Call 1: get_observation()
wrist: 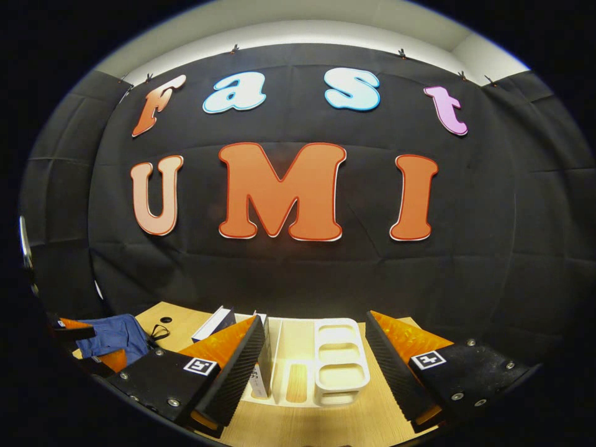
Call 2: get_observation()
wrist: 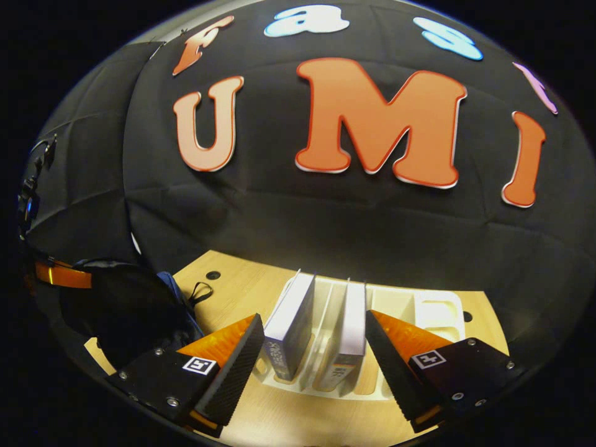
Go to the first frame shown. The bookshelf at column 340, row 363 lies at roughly 275 mm from the camera.
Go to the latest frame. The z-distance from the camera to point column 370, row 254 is 504 mm.
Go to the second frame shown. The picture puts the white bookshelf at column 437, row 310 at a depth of 253 mm.
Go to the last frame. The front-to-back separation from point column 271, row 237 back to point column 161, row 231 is 105 mm.
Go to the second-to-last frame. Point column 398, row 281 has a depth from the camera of 536 mm.
